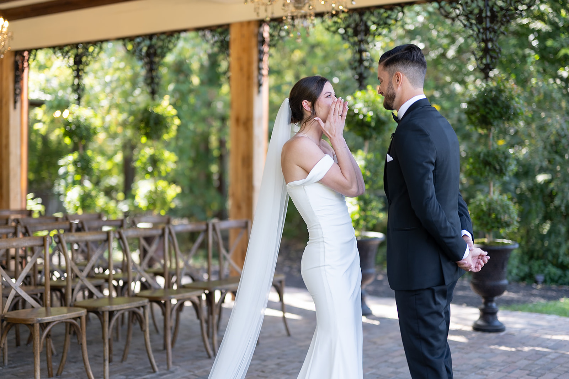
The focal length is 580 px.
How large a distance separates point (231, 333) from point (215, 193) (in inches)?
399

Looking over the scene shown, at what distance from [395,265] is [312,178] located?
673mm

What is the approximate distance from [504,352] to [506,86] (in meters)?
2.51

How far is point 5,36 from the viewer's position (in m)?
6.11

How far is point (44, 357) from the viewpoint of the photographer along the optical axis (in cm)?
509

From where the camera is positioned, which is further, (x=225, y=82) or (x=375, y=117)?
(x=225, y=82)

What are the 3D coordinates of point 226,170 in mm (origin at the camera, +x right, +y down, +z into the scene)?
(-1392, -451, 13992)

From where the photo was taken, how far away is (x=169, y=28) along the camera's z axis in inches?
309

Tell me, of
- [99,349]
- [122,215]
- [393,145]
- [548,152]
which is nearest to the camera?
[393,145]

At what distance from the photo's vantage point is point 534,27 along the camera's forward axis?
8.73 metres

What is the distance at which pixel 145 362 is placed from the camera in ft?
16.0

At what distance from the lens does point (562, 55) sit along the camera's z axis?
8477 millimetres

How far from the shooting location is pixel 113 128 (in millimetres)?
12625

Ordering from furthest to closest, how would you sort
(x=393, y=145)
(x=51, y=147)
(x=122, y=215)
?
(x=51, y=147) → (x=122, y=215) → (x=393, y=145)

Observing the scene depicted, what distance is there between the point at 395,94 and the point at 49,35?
25.3 ft

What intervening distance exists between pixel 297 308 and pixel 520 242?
4.09 meters

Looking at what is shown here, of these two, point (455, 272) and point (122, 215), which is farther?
point (122, 215)

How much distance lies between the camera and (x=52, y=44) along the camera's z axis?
9039mm

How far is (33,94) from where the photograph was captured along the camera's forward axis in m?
11.9

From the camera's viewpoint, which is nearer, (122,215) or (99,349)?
(99,349)

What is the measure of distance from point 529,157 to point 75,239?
6732mm

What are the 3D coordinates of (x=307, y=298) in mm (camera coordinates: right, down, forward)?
(293, 1413, 7590)

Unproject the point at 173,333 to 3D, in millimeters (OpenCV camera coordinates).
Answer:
(-1112, 1440, 5832)
